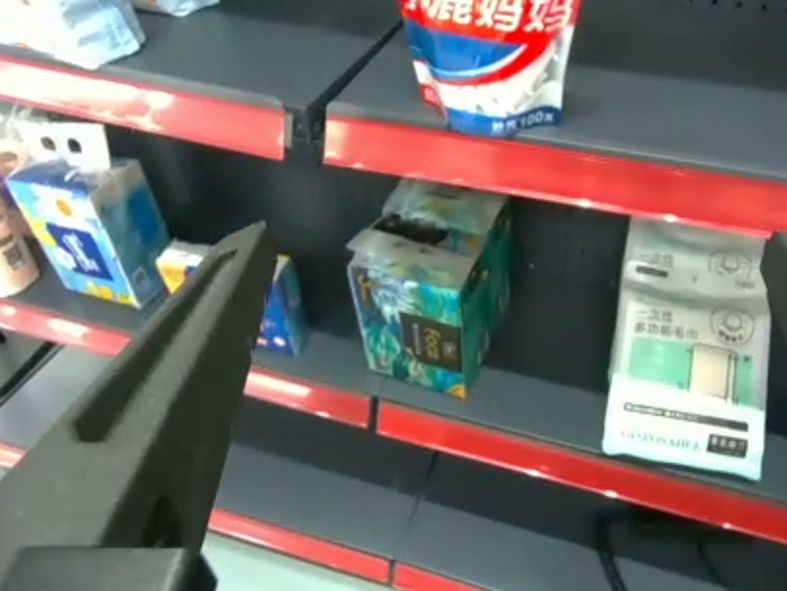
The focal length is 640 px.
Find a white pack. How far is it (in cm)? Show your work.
Position in the image: (690, 358)
Edge pixels: (615, 340), (768, 357)
Size in the image = sqrt((768 - 615)^2 + (357 - 340)^2) = 154 px
Physical size ≈ 16.8 cm
Distance = focal length * physical size / size in the image = 640 * 16.8 / 154 = 69.8 cm
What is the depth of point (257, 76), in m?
0.537
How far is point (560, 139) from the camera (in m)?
0.476
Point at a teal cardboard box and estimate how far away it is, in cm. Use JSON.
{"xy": [430, 261], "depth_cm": 65.9}
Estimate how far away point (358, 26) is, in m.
0.623
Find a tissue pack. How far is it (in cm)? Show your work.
Position in the image: (90, 208)
Edge pixels: (69, 164), (127, 303)
Size in the image = sqrt((127 - 69)^2 + (303 - 164)^2) = 151 px
Physical size ≈ 18.8 cm
Distance = focal length * physical size / size in the image = 640 * 18.8 / 151 = 79.7 cm
